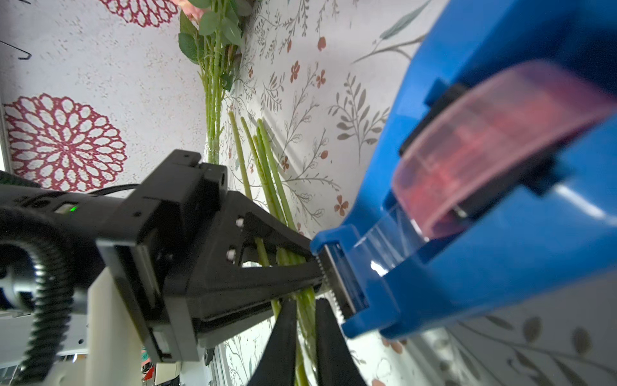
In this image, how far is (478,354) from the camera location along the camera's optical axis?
0.261 ft

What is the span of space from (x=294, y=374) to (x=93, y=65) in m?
0.658

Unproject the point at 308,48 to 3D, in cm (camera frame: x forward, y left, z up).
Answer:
(18.3, -0.2, 11.1)

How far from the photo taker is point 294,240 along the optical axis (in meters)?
0.141

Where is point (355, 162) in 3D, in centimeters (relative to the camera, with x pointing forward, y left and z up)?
(13.4, -3.1, 1.5)

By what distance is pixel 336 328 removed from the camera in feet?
0.244

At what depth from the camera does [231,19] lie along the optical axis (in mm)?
285

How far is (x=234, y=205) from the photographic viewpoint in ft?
0.448

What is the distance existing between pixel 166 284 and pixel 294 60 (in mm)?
192

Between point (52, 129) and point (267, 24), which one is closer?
point (267, 24)

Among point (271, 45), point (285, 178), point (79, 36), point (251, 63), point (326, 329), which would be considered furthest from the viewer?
point (79, 36)

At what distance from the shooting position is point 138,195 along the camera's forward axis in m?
0.090

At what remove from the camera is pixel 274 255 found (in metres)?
0.154

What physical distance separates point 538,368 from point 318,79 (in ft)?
0.582

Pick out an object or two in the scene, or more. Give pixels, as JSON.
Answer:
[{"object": "blue tape dispenser", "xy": [483, 234]}]

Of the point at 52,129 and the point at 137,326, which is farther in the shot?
the point at 52,129

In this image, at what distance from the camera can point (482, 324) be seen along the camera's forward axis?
0.259 ft
